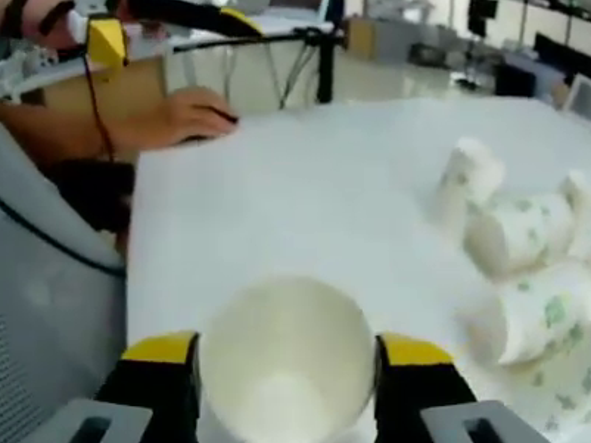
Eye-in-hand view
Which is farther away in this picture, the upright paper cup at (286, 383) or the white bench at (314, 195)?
white bench
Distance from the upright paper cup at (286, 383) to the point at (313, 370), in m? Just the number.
0.011
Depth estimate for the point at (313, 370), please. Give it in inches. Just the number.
4.0
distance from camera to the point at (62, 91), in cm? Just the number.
135.2
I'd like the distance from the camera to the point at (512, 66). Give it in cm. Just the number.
303.6
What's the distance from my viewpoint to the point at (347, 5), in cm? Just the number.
448.0
